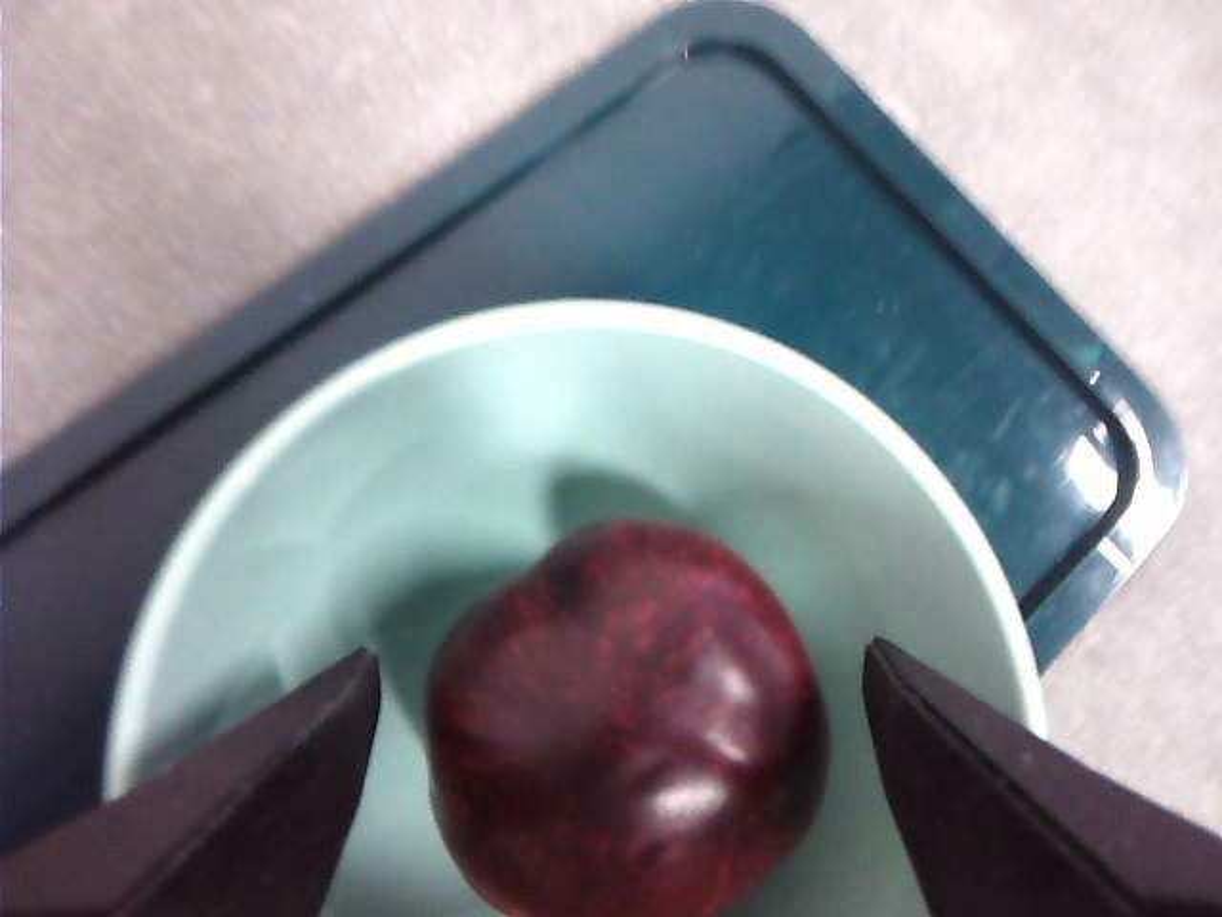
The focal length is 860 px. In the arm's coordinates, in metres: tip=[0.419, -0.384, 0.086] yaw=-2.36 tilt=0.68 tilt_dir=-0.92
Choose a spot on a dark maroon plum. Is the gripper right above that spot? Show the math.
Dark maroon plum: pixel (627, 719)
Where the gripper would land: (632, 668)
Offset right in the picture ≈ -0.001 m
Offset up in the picture ≈ -0.007 m
Picture right, in the arm's axes = (cos(yaw), sin(yaw)) = (cos(-2.36), sin(-2.36)) = (-0.710, -0.704)
Picture up, in the arm's axes = (-sin(yaw), cos(yaw)) = (0.704, -0.710)
Move = offset right × picture right + offset up × picture up = -0.001 × (-0.710, -0.704) + (-0.007) × (0.704, -0.710) = (-0.004, 0.006) m
New position = tip + move = (0.419, -0.384) + (-0.004, 0.006) = (0.415, -0.378) m
Length of the move = √((-0.004)² + 0.006²) = 0.007 m
Lined up (within 0.02 m)? 0.007 < 0.02, so yes
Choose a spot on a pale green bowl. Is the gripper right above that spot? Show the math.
Pale green bowl: pixel (896, 518)
Where the gripper would land: (632, 668)
Offset right in the picture ≈ 0.040 m
Offset up in the picture ≈ 0.021 m
Picture right, in the arm's axes = (cos(yaw), sin(yaw)) = (cos(-2.36), sin(-2.36)) = (-0.710, -0.704)
Picture up, in the arm's axes = (-sin(yaw), cos(yaw)) = (0.704, -0.710)
Move = offset right × picture right + offset up × picture up = 0.040 × (-0.710, -0.704) + 0.021 × (0.704, -0.710) = (-0.014, -0.043) m
New position = tip + move = (0.419, -0.384) + (-0.014, -0.043) = (0.405, -0.427) m
Length of the move = √((-0.014)² + (-0.043)²) = 0.045 m
Lined up (within 0.02 m)? 0.045 ≥ 0.02, so no
